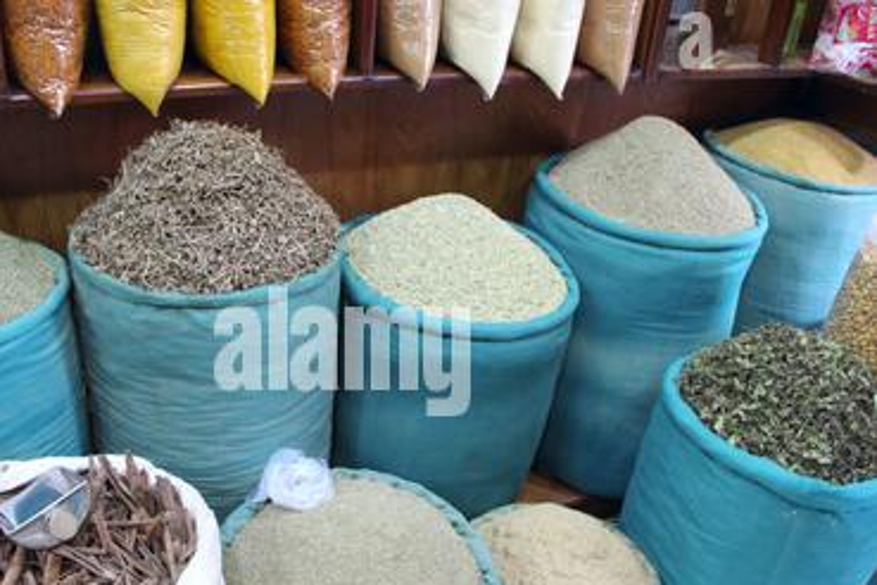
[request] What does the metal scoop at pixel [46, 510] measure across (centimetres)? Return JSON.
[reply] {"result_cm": 7.5}
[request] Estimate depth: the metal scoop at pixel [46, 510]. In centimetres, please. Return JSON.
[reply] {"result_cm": 147.1}
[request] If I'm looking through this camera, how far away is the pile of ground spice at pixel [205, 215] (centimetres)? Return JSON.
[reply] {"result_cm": 169.3}
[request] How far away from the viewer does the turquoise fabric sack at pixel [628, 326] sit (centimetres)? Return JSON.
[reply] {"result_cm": 202.9}
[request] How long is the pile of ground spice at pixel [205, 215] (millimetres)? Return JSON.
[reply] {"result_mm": 327}
